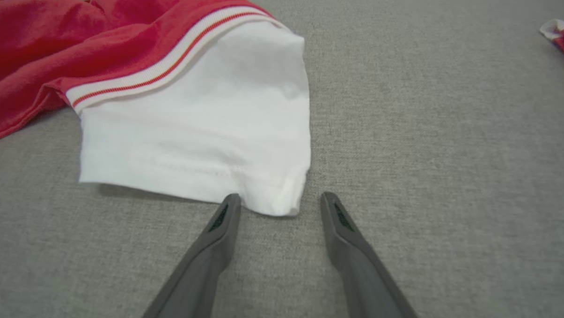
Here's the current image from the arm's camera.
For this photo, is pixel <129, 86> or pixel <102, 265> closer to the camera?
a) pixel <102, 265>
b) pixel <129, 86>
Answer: a
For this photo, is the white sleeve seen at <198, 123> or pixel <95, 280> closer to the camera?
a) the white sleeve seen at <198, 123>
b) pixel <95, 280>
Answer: b
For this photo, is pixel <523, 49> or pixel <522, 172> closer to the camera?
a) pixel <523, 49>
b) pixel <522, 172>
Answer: b
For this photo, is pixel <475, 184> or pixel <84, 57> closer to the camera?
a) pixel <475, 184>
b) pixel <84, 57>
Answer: a
